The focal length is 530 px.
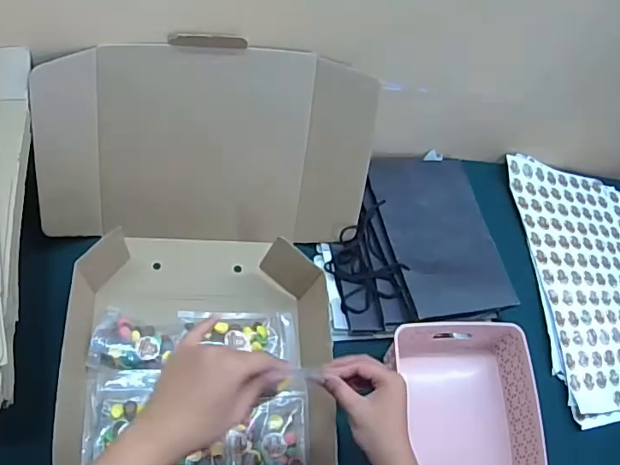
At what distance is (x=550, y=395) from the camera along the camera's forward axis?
30.01 inches

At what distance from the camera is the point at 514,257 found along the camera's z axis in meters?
0.894

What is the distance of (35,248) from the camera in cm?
66.9

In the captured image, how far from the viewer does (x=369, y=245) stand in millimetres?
822

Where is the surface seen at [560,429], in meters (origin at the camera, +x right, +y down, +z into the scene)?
(0.421, 0.298, 0.738)

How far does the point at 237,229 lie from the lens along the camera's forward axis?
816mm

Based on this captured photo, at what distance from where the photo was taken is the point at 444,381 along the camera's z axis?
742 mm

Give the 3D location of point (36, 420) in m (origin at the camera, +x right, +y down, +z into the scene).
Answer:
(-0.354, 0.246, 0.589)

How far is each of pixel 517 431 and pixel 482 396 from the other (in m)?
0.080

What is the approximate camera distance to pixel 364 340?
2.537 feet

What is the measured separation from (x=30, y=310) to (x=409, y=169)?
670 millimetres

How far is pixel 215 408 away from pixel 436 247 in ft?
1.790

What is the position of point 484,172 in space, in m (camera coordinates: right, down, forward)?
(0.351, -0.123, 1.002)

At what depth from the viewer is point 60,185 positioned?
2.223 feet

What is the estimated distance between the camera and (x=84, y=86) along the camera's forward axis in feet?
2.113
